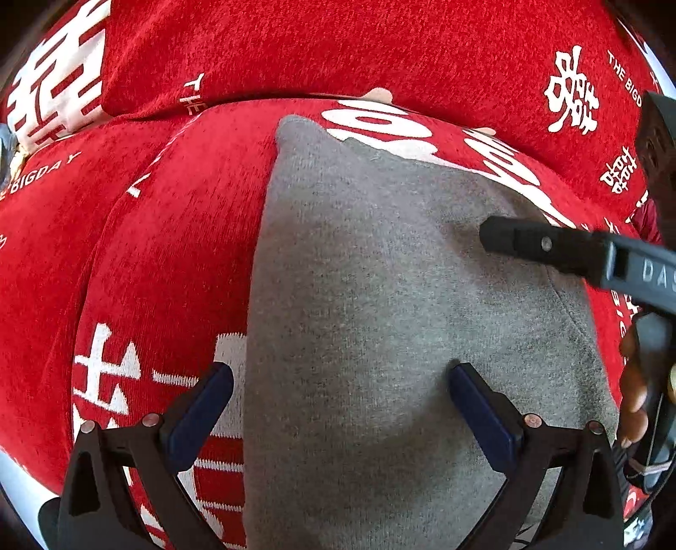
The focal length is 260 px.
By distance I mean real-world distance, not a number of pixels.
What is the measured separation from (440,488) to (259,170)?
0.786 feet

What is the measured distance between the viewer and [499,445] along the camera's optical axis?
0.190 ft

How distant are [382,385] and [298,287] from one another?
0.048 meters

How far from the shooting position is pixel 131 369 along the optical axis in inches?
4.57

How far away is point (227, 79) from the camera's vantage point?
0.229m

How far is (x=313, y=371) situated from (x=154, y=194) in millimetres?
217

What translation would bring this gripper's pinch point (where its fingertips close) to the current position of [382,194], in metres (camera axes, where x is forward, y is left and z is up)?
(0.003, -0.024, 0.085)

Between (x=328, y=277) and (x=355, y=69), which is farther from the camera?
(x=355, y=69)

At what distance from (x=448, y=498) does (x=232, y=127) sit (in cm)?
35.5

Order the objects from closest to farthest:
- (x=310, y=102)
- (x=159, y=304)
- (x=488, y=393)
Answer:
(x=488, y=393) → (x=159, y=304) → (x=310, y=102)

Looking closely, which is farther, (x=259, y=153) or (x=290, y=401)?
(x=259, y=153)

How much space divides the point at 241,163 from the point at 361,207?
0.144 metres

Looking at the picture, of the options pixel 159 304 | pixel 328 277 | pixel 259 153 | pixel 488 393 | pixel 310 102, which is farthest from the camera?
pixel 310 102

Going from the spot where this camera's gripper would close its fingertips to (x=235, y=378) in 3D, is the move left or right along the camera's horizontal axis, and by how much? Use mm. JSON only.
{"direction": "left", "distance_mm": 54}

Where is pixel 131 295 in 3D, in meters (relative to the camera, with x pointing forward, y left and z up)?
(0.136, 0.141, -0.005)

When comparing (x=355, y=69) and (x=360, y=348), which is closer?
(x=360, y=348)

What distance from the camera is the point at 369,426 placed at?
0.082 metres

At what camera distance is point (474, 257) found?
0.125 m

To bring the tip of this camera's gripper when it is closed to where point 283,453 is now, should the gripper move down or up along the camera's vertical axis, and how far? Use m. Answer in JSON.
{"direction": "down", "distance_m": 0.022}

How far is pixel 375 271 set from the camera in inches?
4.12

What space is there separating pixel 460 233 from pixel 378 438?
0.368 feet

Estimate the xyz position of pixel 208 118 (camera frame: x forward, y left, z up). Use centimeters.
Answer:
(25.3, 16.8, 21.9)

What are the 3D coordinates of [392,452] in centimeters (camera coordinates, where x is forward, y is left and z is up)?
(8.1, -2.0, -6.0)

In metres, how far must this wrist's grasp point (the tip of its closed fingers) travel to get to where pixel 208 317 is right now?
0.077

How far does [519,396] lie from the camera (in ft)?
0.308

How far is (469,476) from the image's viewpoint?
0.268 feet

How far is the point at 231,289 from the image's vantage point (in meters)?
0.144
